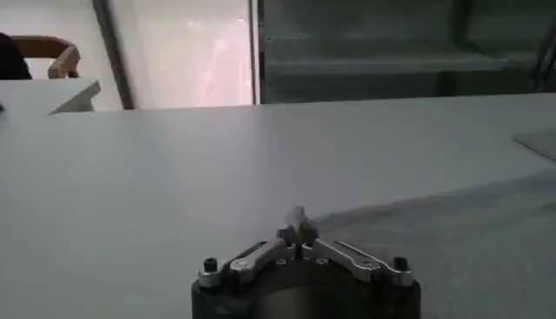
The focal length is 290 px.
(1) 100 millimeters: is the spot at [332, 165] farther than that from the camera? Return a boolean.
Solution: true
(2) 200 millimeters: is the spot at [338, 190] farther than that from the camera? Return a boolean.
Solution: true
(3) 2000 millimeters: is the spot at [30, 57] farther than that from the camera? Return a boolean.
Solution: false
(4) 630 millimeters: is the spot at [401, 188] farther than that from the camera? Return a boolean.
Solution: false
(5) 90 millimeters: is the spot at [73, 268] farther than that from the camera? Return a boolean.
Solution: true
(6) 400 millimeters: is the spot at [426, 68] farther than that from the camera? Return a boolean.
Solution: true
